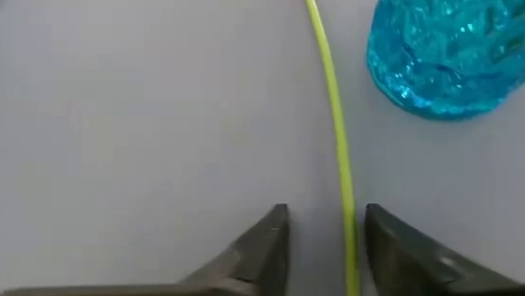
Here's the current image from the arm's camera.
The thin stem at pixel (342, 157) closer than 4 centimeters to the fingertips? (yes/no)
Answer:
yes
